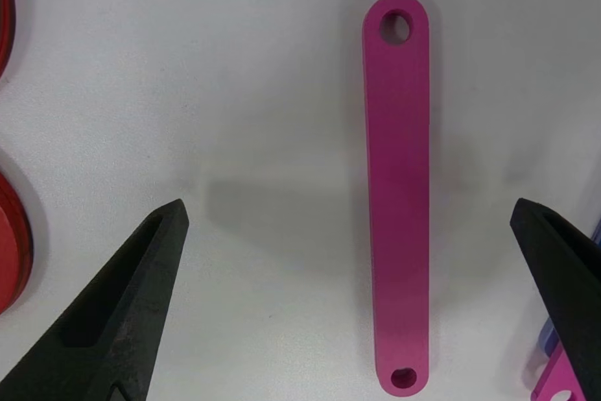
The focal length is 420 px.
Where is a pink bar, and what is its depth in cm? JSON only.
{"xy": [395, 62], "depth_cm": 11.4}
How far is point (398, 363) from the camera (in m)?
0.14
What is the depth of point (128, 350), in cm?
8.1
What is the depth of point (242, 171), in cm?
12.9
